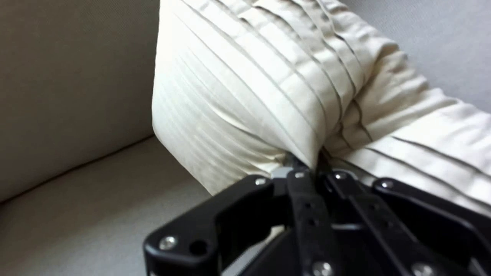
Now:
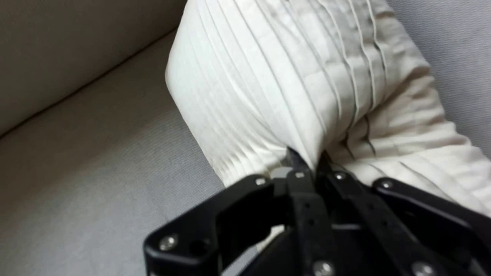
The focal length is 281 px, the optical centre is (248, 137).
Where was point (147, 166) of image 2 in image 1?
hidden
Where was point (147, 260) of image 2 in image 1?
on the gripper
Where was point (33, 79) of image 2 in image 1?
[93, 136]
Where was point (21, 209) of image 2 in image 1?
[38, 259]
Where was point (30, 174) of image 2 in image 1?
[60, 225]
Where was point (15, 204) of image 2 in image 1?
[35, 253]
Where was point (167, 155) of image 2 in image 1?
hidden
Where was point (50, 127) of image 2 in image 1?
[92, 181]
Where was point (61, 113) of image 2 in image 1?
[106, 170]
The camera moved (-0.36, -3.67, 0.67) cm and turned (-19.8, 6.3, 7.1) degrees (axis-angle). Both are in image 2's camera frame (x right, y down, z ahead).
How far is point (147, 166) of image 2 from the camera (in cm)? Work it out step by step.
In image 1: hidden, so can't triangulate
Depth ≈ 43.1 cm
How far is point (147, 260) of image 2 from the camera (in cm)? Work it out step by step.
In image 1: it moves with the camera, so can't triangulate
Depth ≈ 7.9 cm
